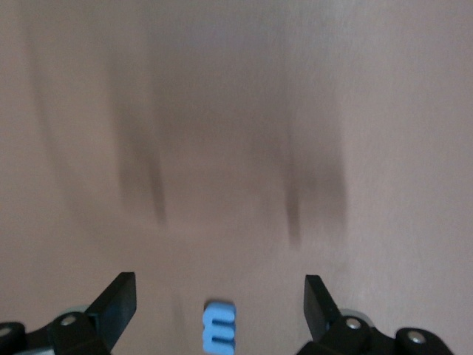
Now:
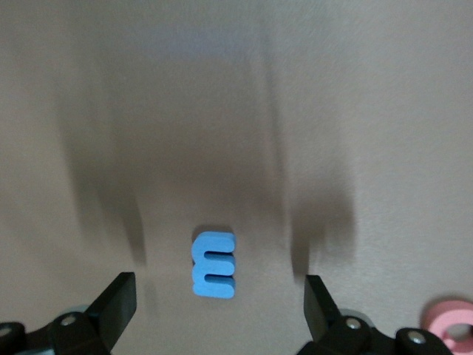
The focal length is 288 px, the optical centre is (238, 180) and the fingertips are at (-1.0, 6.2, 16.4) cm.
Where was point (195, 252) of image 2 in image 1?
[205, 320]
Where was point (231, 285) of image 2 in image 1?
[232, 347]
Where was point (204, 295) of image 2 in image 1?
[211, 352]
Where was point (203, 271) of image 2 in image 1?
[210, 335]
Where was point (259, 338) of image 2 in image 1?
out of view
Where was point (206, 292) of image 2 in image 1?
[212, 350]
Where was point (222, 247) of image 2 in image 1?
[225, 318]
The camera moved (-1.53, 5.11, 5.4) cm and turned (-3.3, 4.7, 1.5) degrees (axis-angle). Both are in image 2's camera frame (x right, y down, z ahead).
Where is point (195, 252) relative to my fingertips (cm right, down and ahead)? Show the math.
Same point in image 1: (205, 320)
Lens distortion: small
Without the rotation = (205, 320) rotated by (3.3, -4.7, -1.5) degrees = (185, 303)
Parallax in y = 303 − 252 = 51 px
Pixels from centre = 303 − 180 = 123 px
Depth = (focal length × move down − pixels from centre × move ahead) ÷ parallax = (288 × 5.11 − 123 × 5.4) ÷ 51 = (1471.68 − 664.2) ÷ 51 = 807.48 ÷ 51 = 15.8 cm
Right of the camera = (x − centre x) × depth ÷ focal length = (195 − 238) × 15.8 ÷ 288 = -2.4 cm
Down from the camera = (y − centre y) × depth ÷ focal length = (252 − 180) × 15.8 ÷ 288 = 4.0 cm
Offset = (right, down, depth) − fingertips = (-2.4, 4.0, 15.8) − (-1.0, 6.2, 16.4) = (-1.4, -2.2, -0.6) cm
Is that point where the fingertips would close? no
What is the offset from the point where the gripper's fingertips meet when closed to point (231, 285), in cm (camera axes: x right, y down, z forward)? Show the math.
Same point in image 1: (232, 347)
Lens distortion: small
Without the rotation = (232, 347) rotated by (3.3, -4.7, -1.5) degrees = (213, 327)
Parallax in y = 327 − 285 = 42 px
Pixels from centre = 327 − 180 = 147 px
Depth = (focal length × move down − pixels from centre × move ahead) ÷ parallax = (288 × 5.11 − 147 × 5.4) ÷ 42 = (1471.68 − 793.8) ÷ 42 = 677.88 ÷ 42 = 16.1 cm
Right of the camera = (x − centre x) × depth ÷ focal length = (231 − 238) × 16.1 ÷ 288 = -0.4 cm
Down from the camera = (y − centre y) × depth ÷ focal length = (285 − 180) × 16.1 ÷ 288 = 5.9 cm
Offset = (right, down, depth) − fingertips = (-0.4, 5.9, 16.1) − (-1.0, 6.2, 16.4) = (0.6, -0.3, -0.3) cm
Is that point where the fingertips would close? yes
